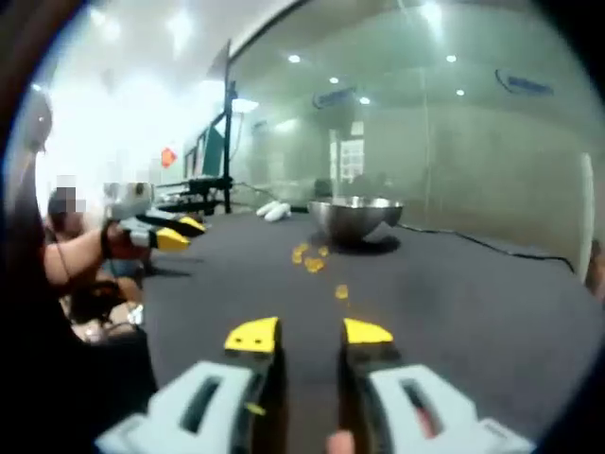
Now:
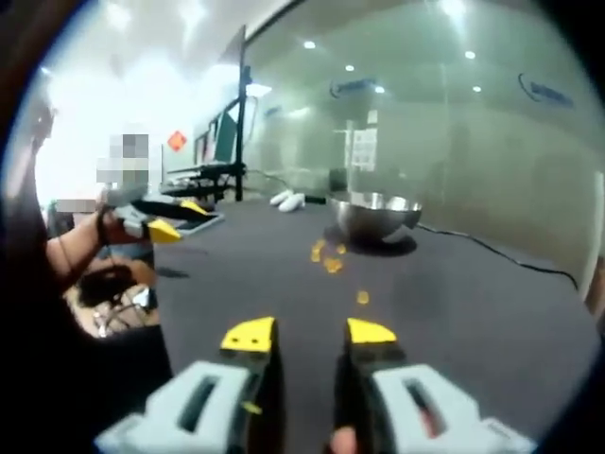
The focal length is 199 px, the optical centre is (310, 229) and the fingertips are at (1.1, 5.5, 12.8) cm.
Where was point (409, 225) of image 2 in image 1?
[390, 222]
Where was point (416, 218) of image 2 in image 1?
[397, 215]
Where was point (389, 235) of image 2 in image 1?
[370, 234]
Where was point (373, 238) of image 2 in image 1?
[355, 238]
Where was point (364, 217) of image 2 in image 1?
[345, 216]
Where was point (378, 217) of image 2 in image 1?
[358, 215]
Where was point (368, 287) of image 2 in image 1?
[350, 284]
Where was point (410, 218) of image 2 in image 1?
[390, 214]
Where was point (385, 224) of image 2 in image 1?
[365, 223]
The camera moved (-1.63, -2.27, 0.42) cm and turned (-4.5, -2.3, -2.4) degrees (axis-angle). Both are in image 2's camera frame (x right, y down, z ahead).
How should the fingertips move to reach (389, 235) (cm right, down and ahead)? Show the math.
Same point in image 1: (370, 234)
Lens distortion: small
Without the rotation = (370, 234) rotated by (4.5, 2.3, 2.4) degrees = (379, 221)
Shift in y = 221 - 235 = -14 px
Pixels from centre = 221 - 229 = -8 px
Depth = (focal length × move down - pixels from centre × move ahead) / shift = (199 × (-2.27) - (-8) × 0.42) / (-14) = (-451.73 - (-3.36)) / (-14) = -448.37 / (-14) = 32.0 cm
Right of the camera ≈ 13.5 cm
Down from the camera ≈ 1.2 cm
From the fingertips = (right, down, depth) - fingertips = (13.5, 1.2, 32.0) - (1.1, 5.5, 12.8) = (12.4, -4.3, 19.2) cm
Would the fingertips close on that exact spot? no
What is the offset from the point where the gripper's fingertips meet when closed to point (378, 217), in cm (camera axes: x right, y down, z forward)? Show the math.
Same point in image 1: (358, 215)
Lens distortion: too large to triangulate
Depth by eye ≈ 30.0 cm
Right of the camera ≈ 10.6 cm
Down from the camera ≈ -1.9 cm
From the fingertips = (right, down, depth) - fingertips = (10.6, -1.9, 30.0) - (1.1, 5.5, 12.8) = (9.5, -7.4, 17.2) cm
Would the fingertips close on that exact spot? no
